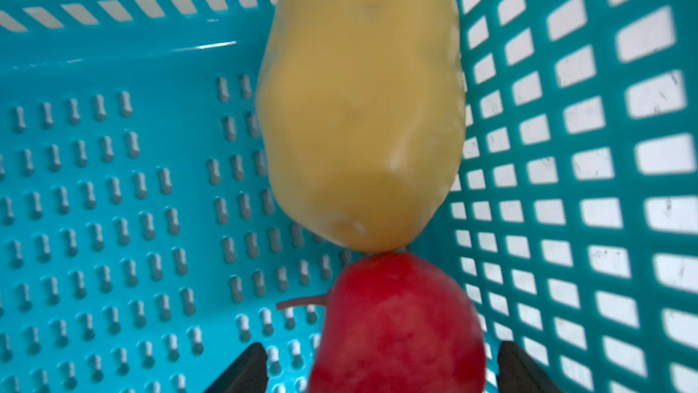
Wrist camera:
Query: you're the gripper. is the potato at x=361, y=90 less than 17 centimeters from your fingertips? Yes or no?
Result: yes
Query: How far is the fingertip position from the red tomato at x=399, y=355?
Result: approximately 19 millimeters
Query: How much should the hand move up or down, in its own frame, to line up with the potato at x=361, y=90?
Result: up by 73 millimeters
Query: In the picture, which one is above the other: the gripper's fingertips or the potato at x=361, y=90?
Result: the potato at x=361, y=90
